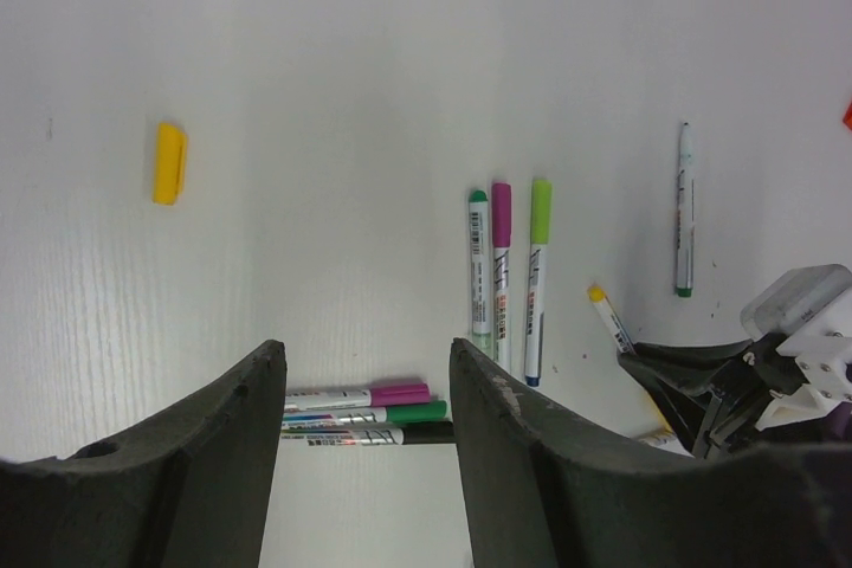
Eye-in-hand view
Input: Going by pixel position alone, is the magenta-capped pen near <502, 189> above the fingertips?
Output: yes
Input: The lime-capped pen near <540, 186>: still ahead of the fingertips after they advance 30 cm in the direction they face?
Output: no
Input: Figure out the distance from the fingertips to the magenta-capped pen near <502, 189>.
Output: about 8.4 in
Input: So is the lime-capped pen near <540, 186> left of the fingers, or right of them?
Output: right
